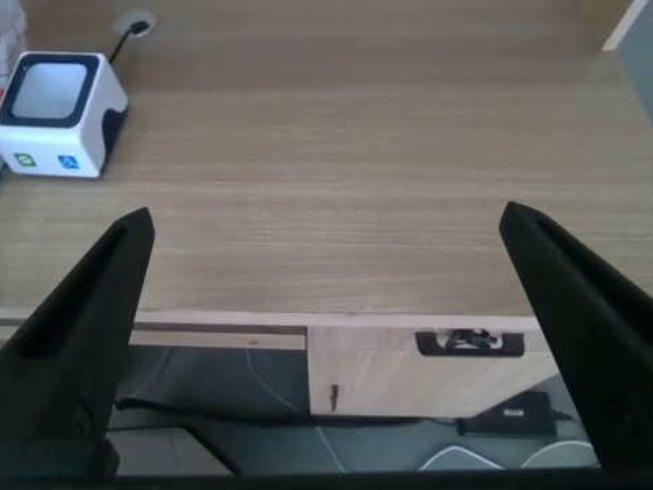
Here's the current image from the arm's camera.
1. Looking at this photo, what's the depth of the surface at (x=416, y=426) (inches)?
41.5 in
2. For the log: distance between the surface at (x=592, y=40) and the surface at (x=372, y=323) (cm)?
46.9 cm
